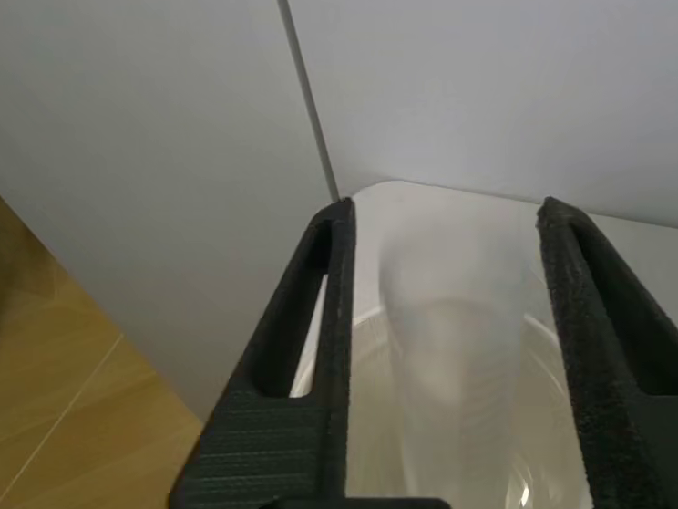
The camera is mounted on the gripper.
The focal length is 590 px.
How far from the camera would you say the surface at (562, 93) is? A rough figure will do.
26 cm.
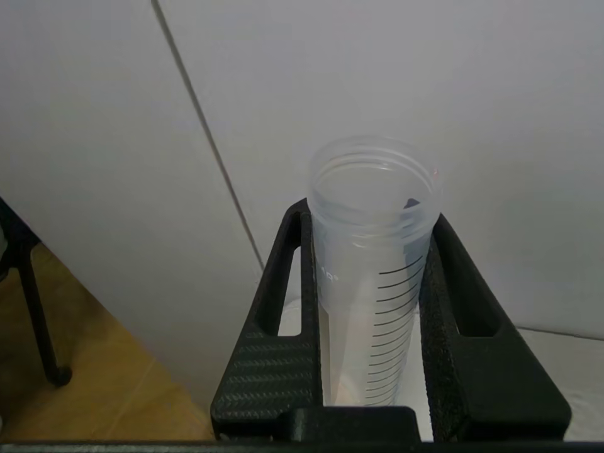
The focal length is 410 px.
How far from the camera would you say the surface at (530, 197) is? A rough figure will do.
31 cm.
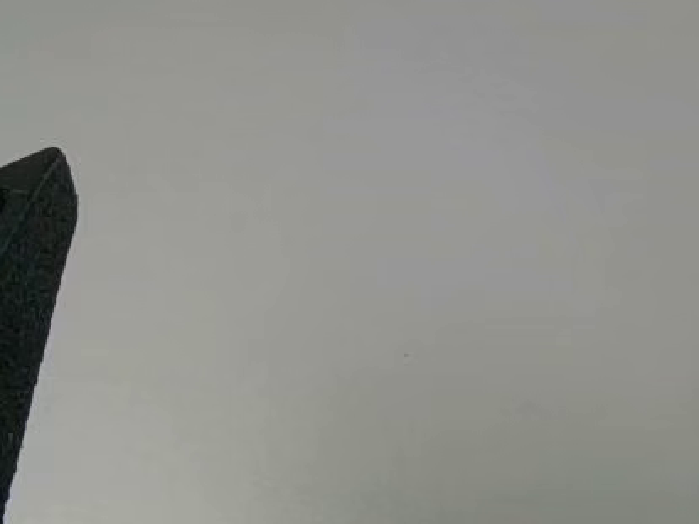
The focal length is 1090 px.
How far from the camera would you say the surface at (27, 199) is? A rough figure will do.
11 cm.
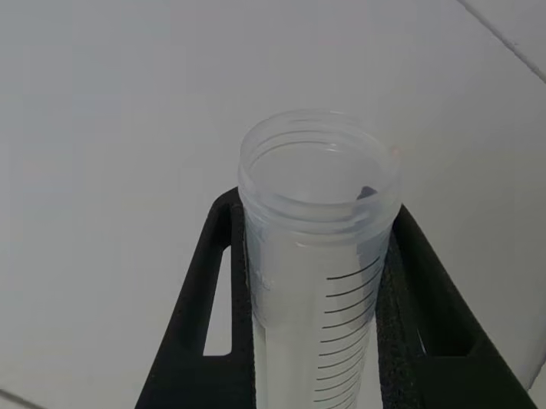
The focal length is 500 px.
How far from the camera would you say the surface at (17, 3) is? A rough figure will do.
31 cm.
